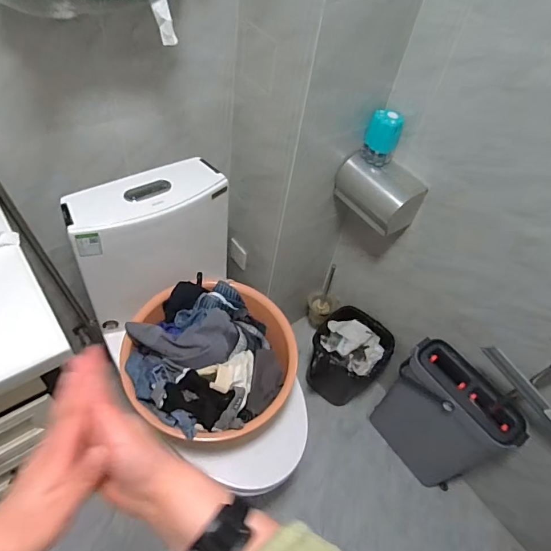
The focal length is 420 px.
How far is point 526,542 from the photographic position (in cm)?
134.0

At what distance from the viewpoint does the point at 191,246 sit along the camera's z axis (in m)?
1.113

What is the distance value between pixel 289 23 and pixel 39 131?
56.8 cm

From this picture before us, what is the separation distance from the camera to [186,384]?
865 mm

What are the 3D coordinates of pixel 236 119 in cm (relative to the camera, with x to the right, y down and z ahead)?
(-10.9, -43.2, 115.9)

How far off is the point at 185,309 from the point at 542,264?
822mm

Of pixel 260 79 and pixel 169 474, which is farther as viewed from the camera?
pixel 260 79

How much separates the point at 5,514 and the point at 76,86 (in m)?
0.827

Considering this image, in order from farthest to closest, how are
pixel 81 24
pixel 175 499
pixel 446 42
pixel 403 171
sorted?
1. pixel 403 171
2. pixel 446 42
3. pixel 81 24
4. pixel 175 499

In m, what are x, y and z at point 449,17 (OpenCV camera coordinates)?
(0.362, -0.537, 0.874)

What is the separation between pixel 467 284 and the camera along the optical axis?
112.7 cm

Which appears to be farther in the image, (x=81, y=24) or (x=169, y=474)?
(x=81, y=24)

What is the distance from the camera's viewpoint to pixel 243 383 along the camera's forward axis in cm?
89.2

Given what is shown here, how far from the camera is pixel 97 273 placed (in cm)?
99.3

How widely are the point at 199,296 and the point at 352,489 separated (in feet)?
2.859

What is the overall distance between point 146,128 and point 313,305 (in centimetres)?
91.3

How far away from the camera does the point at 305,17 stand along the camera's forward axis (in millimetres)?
800

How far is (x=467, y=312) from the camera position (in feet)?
3.817

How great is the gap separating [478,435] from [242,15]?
1190 mm

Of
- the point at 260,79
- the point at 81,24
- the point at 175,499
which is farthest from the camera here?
the point at 260,79

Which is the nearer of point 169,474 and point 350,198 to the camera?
point 169,474

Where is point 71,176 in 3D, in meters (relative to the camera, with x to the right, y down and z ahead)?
(-0.484, -0.234, 0.998)

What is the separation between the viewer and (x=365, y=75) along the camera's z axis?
0.982 meters
